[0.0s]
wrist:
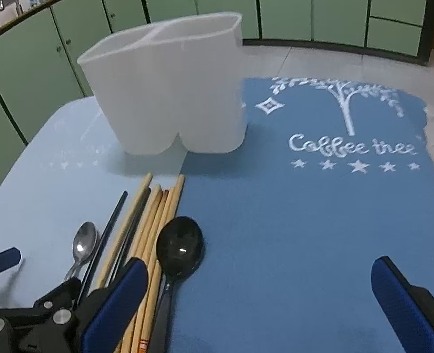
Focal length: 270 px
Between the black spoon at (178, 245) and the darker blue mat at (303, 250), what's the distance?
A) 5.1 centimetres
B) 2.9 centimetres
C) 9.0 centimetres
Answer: C)
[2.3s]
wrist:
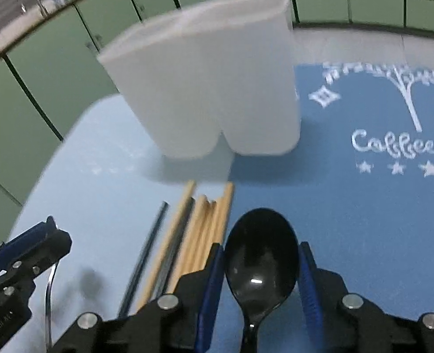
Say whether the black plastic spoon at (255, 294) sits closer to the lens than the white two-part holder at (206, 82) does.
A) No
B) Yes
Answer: B)
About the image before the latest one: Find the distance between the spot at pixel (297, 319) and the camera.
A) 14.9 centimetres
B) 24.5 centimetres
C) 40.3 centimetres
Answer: A)
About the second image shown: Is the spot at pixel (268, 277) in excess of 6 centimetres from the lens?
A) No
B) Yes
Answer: B)
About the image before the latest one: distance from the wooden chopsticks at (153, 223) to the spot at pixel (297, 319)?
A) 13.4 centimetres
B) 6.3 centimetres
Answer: A)
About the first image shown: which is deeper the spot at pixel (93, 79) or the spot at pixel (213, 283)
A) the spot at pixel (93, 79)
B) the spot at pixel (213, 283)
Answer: A)
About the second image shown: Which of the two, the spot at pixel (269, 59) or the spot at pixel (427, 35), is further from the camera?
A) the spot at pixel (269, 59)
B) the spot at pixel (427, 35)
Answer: B)
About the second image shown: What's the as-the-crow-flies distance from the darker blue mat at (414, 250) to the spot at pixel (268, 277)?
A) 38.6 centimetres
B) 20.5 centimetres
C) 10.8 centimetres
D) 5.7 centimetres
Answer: C)
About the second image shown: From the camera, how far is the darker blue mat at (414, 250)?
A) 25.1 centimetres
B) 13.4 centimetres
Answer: B)
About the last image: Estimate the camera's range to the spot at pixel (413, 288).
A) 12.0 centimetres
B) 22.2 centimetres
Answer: A)
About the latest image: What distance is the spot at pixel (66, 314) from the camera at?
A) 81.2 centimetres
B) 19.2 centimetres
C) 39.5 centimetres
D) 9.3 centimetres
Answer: B)
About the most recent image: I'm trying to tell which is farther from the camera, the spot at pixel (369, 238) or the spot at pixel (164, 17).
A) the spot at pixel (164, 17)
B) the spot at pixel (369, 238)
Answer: A)
